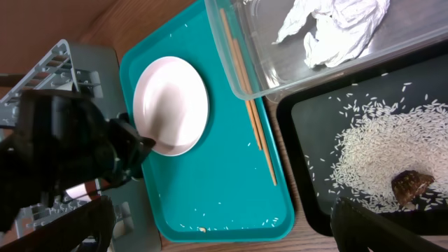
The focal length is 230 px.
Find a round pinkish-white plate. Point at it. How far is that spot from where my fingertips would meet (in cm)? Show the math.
Where the fingertips would meet: at (221, 208), depth ≈ 9.5 cm
Round pinkish-white plate: at (170, 94), depth ≈ 45.0 cm
Forward = object depth - fingertip depth = 45.0 - 9.5 = 35.5 cm
Right of the fingertips ≈ -10.2 cm
Down from the fingertips ≈ -9.4 cm
Total distance = sqrt(forward^2 + right^2 + down^2) = sqrt(35.5^2 + (-10.2)^2 + (-9.4)^2) = 38.1 cm
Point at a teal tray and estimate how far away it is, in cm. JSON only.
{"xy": [213, 192], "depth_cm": 41.6}
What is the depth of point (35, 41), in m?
0.614
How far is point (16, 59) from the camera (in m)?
0.687
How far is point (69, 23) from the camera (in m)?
0.566
